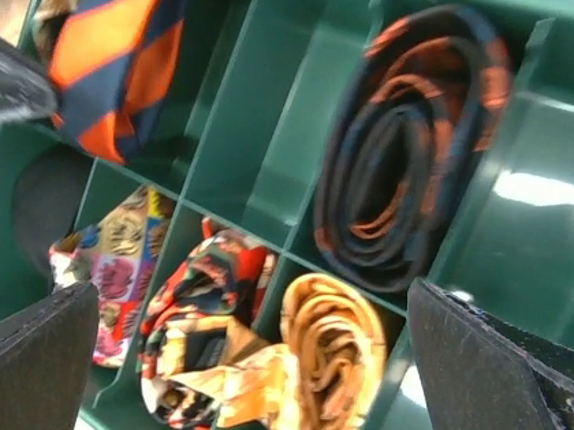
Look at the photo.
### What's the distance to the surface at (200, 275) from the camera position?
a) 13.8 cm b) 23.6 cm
b

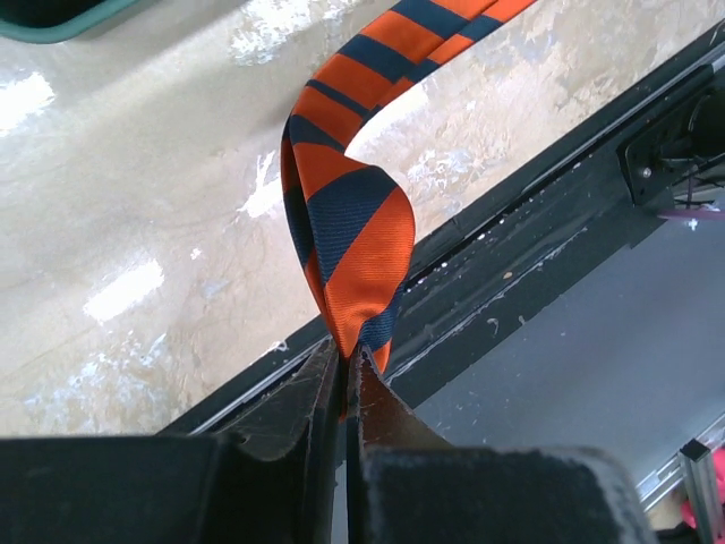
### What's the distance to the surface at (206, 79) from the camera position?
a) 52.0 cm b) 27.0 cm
b

